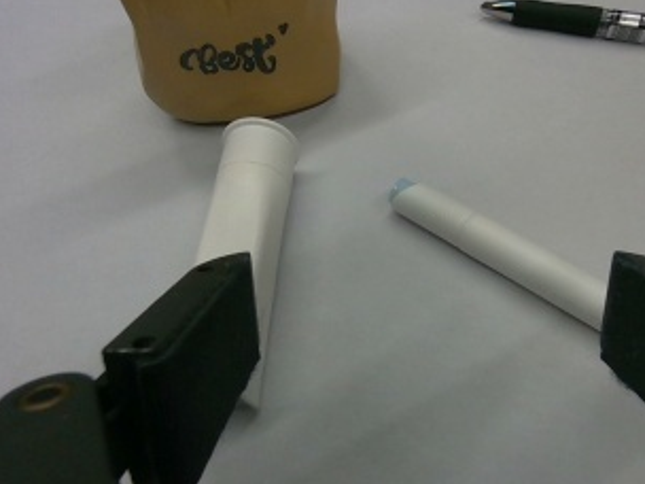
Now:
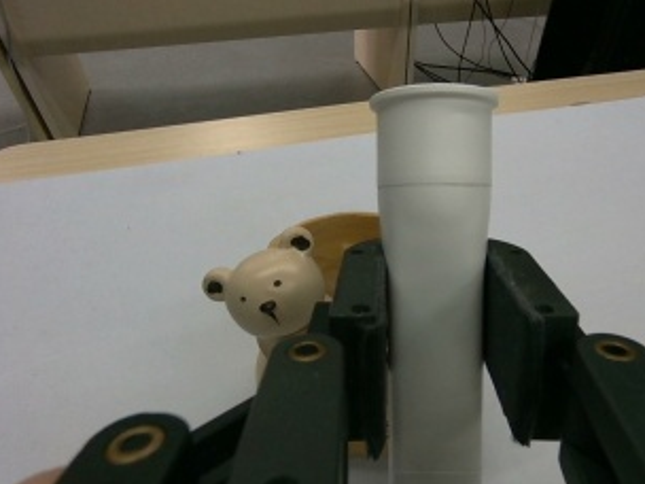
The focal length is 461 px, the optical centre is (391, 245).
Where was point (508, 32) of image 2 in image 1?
out of view
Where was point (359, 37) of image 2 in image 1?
out of view
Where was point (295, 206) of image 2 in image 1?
out of view
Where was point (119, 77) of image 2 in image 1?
out of view
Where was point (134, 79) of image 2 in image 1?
out of view
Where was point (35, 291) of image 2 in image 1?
out of view
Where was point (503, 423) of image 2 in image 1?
[407, 81]
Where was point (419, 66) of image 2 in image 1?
out of view
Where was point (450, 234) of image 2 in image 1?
moved
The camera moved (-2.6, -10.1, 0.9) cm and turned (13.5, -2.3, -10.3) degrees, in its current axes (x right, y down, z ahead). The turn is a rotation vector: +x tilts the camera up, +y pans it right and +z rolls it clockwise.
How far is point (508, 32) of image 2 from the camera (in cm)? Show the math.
Match in image 1: out of view, so can't triangulate
Estimated depth ≈ 188.5 cm
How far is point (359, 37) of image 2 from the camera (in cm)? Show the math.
Match in image 1: out of view, so can't triangulate
Estimated depth ≈ 216.6 cm
